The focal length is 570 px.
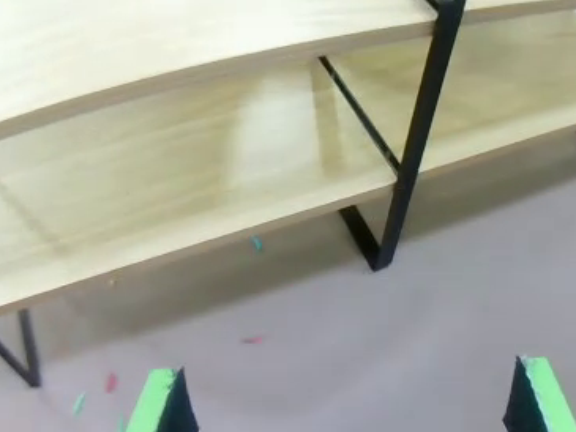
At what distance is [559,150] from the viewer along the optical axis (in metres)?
0.763

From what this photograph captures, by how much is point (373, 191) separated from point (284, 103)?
0.140 metres

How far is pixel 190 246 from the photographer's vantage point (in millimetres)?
475

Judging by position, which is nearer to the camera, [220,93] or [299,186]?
[299,186]

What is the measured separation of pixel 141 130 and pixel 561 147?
585 millimetres

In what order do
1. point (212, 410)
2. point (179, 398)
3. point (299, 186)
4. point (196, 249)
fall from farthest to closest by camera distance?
1. point (212, 410)
2. point (299, 186)
3. point (196, 249)
4. point (179, 398)

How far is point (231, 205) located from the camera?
498mm

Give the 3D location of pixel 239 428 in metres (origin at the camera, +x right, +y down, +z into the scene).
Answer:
(-0.051, 0.210, 0.541)

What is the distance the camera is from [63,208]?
49.3 cm

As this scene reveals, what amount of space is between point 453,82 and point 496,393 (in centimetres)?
34.1

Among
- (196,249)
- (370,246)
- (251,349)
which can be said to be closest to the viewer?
(196,249)

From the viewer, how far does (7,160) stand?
52.7 cm

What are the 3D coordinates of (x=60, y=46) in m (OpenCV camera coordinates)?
(-0.150, -0.110, 0.344)

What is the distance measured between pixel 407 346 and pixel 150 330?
278 millimetres

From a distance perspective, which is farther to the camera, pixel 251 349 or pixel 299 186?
pixel 251 349

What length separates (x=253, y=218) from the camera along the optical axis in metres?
0.491

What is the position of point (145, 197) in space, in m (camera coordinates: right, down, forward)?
(-0.127, -0.016, 0.501)

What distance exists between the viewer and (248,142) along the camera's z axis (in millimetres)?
543

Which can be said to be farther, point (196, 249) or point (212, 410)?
point (212, 410)

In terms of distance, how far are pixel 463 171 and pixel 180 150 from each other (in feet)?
1.275

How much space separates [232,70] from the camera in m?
0.345

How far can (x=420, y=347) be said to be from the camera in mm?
592

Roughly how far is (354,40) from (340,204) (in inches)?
7.15
